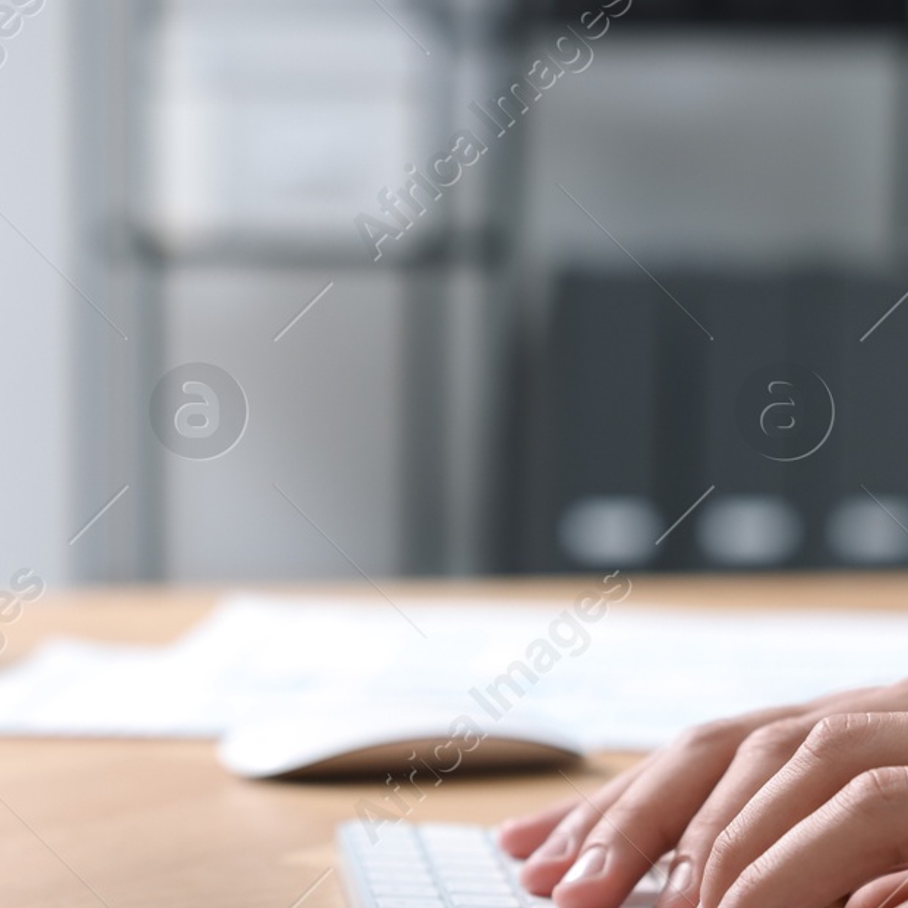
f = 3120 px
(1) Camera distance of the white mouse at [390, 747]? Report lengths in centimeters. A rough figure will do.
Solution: From where the picture was taken, the white mouse at [390, 747] is about 95 centimeters away.
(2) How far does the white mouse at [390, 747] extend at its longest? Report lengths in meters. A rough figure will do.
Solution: The physical length of the white mouse at [390, 747] comes to roughly 0.11 meters.
